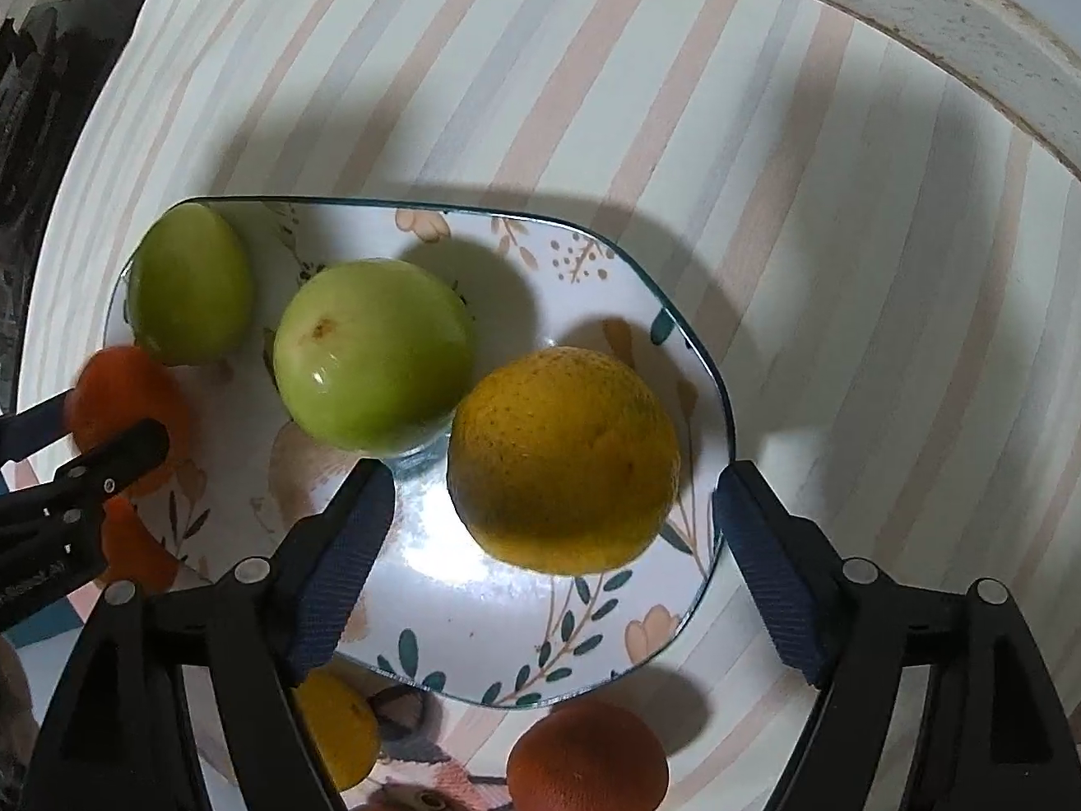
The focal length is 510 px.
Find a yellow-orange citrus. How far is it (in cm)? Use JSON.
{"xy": [562, 457], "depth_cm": 10.1}
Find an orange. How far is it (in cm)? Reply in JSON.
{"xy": [122, 391], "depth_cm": 14.1}
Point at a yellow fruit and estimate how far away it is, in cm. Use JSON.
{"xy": [340, 729], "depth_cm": 13.4}
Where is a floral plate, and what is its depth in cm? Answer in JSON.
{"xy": [558, 251], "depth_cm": 13.9}
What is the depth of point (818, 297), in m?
0.147
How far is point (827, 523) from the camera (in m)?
0.142
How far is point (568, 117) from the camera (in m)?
0.165
